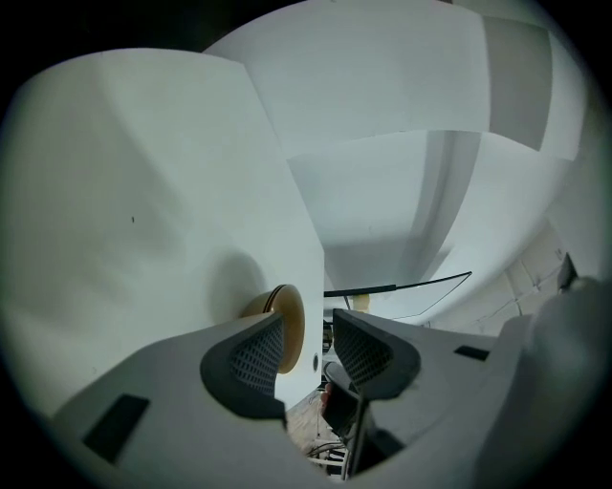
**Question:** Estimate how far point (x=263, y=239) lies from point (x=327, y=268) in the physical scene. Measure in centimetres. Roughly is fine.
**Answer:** 102 cm.

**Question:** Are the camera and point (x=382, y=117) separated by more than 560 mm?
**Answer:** No.

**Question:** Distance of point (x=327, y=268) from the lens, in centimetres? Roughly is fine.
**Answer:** 122 cm.

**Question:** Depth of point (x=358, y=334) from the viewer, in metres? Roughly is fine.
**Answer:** 0.07 m.

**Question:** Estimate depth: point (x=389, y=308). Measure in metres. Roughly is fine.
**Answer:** 1.12 m.

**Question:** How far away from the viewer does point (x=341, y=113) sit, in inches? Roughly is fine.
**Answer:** 11 in.

